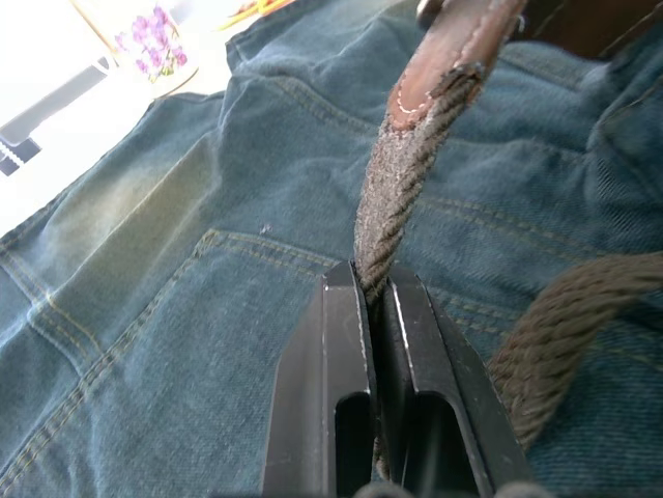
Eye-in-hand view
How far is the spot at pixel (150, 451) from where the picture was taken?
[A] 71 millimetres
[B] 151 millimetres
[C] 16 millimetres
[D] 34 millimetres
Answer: [B]
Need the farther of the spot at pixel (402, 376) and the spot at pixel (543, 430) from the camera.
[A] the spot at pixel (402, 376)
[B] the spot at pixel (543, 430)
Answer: [B]
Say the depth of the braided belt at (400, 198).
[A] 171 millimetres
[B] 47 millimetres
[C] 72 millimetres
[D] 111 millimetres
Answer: [C]
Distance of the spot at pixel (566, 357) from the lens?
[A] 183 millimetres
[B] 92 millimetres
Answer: [B]
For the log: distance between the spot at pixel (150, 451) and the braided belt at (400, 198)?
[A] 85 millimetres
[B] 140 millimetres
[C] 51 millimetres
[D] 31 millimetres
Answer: [B]
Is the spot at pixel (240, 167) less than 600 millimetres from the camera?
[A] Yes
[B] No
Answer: [A]
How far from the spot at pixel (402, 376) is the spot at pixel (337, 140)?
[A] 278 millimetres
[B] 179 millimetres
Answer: [B]
